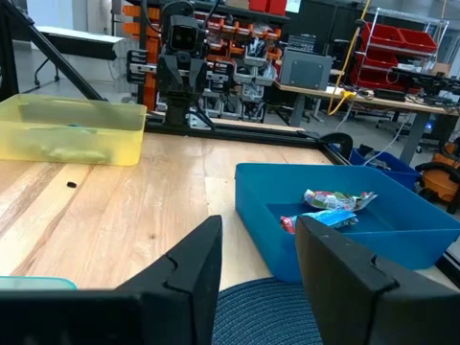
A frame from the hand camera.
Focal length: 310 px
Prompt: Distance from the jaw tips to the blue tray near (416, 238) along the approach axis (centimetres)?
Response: Projected onto the approach axis, the distance from the fingertips to the blue tray near (416, 238) comes to 21.3 centimetres.

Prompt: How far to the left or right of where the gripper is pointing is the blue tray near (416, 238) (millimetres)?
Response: In the left-right direction, the blue tray near (416, 238) is displaced from the claw by 204 millimetres to the right.

